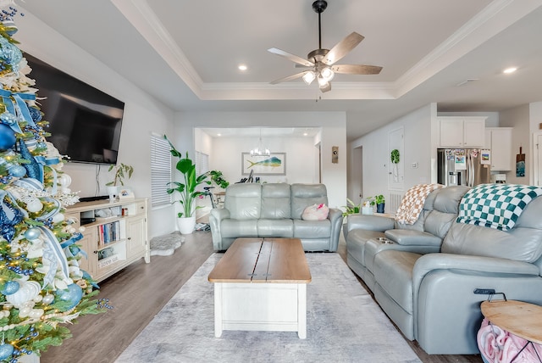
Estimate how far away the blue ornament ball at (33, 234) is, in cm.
98.7
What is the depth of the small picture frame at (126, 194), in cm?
312.9
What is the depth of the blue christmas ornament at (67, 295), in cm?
108.9
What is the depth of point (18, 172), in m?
0.97
